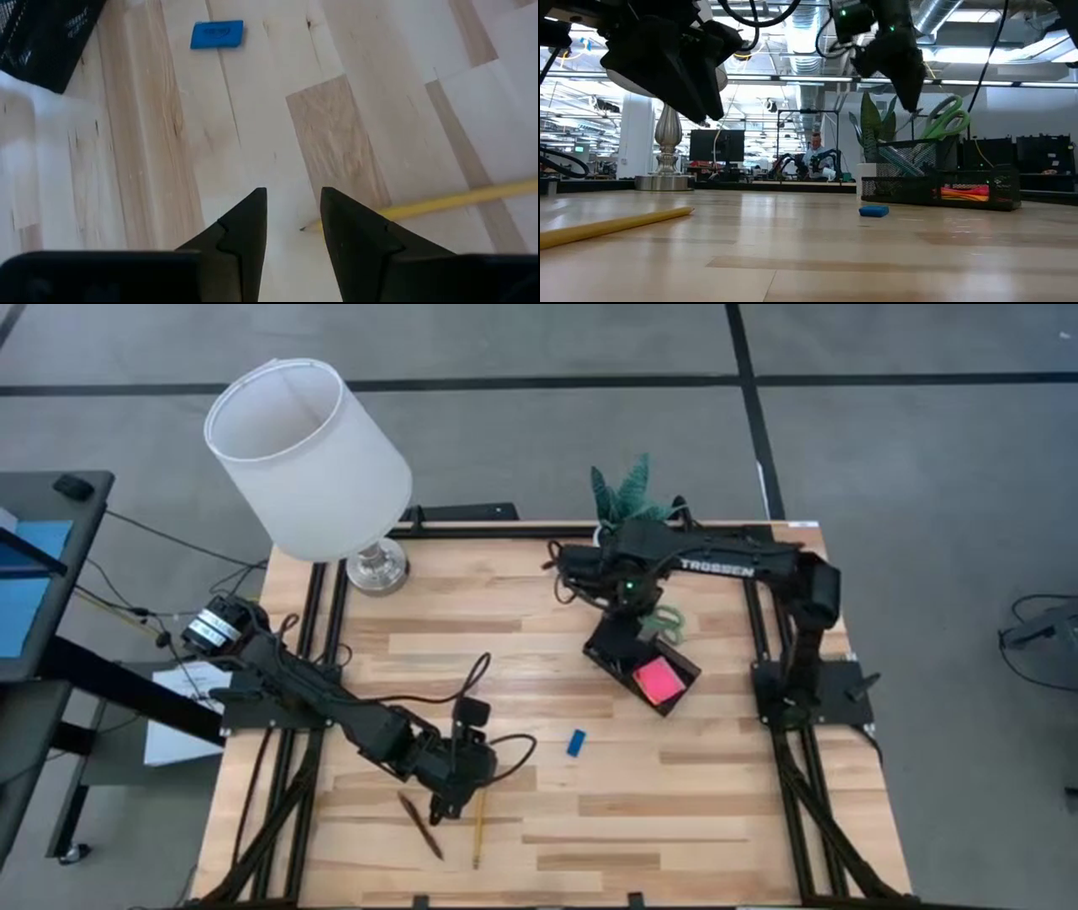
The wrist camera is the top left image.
[request] How much lateral travel brings the tool tip in line with the yellow pencil seen at (x=454, y=201)?
[reply] Right: 98 mm
[request] Determine if the end effector, advanced 20 mm along its pointing direction, would still be short of the yellow pencil seen at (x=454, y=201).
[reply] Yes
[request] How far do you have to raise or lower the gripper, in its own frame, to point straight at the yellow pencil seen at (x=454, y=201)?
[reply] Down: 26 mm
